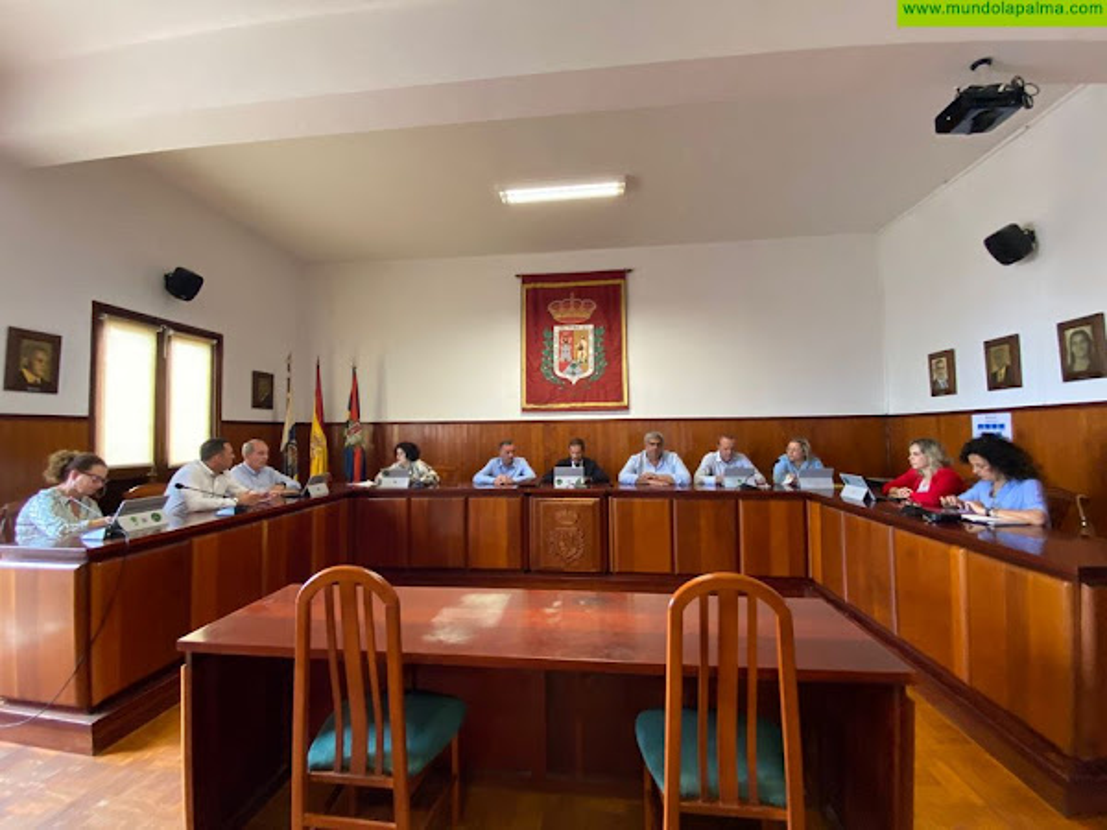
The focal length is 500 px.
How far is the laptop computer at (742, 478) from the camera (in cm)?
404.7
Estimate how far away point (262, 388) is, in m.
5.076
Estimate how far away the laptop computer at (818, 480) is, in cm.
394.1
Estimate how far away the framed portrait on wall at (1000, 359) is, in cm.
357.4
